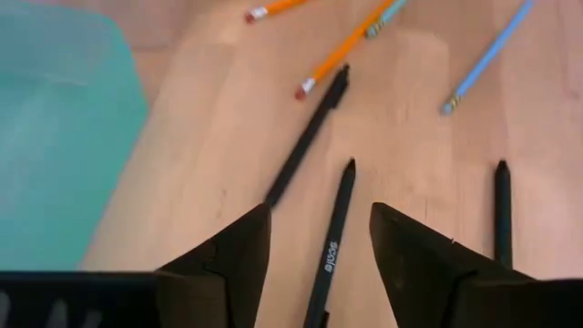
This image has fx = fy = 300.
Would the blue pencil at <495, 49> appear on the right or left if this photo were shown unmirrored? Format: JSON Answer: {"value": "right"}
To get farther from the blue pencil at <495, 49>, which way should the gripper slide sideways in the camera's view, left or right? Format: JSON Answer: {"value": "left"}
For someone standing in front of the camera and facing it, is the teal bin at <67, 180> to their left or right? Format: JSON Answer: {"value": "right"}
